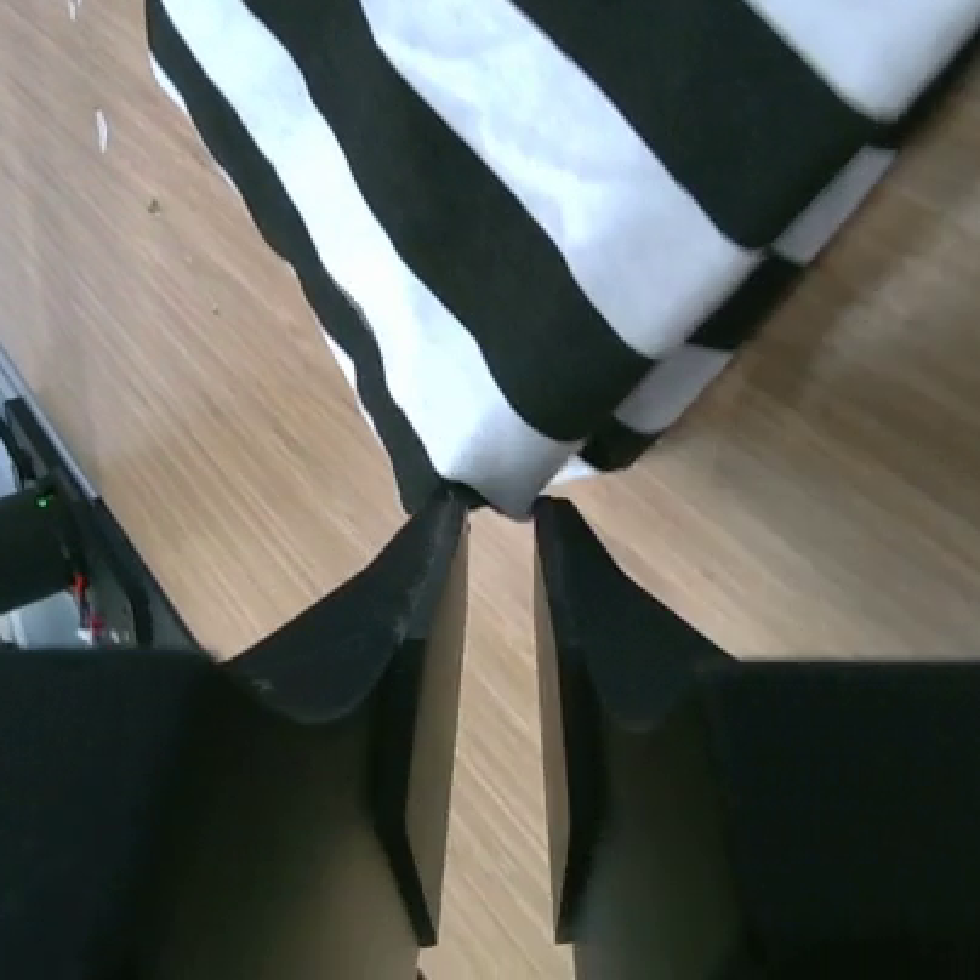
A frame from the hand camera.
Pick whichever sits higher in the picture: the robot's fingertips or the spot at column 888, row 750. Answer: The robot's fingertips.
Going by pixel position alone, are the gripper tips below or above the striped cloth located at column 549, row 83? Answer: Below.
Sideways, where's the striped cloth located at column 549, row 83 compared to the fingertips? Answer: Right by 0.8 cm.
